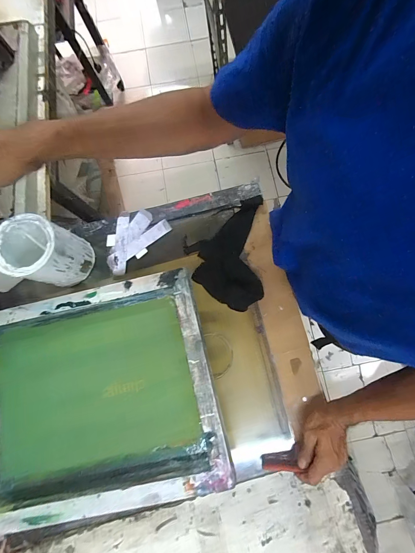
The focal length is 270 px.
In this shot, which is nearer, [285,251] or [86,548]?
[285,251]

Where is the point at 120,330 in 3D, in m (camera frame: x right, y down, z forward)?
(-0.166, 0.100, 0.561)

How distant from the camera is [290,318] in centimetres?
55.8

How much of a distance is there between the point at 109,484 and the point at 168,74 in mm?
1953

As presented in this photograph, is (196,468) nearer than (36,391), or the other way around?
(196,468)

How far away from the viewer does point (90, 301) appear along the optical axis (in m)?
0.54

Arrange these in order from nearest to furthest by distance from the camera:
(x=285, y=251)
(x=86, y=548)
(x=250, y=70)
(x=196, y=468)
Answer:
1. (x=250, y=70)
2. (x=285, y=251)
3. (x=196, y=468)
4. (x=86, y=548)

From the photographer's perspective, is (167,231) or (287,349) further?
(167,231)

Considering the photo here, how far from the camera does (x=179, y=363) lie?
52.8 cm

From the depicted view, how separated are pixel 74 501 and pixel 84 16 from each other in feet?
5.76

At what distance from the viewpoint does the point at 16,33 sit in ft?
2.50

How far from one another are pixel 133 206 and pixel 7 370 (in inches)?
42.55

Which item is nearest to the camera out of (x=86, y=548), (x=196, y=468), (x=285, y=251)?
(x=285, y=251)

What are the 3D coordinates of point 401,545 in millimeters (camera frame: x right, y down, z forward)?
(755, 1024, 1084)

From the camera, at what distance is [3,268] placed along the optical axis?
489mm

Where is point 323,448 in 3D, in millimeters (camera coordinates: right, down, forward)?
(196, 282, 465)

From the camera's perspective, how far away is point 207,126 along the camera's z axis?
37.1 centimetres

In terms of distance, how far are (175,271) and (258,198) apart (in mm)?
251

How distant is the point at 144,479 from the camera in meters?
0.51

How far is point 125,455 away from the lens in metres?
0.53

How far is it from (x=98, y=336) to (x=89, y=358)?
0.139 ft

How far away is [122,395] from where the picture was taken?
21.34 inches

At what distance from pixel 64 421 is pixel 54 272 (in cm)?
27.5
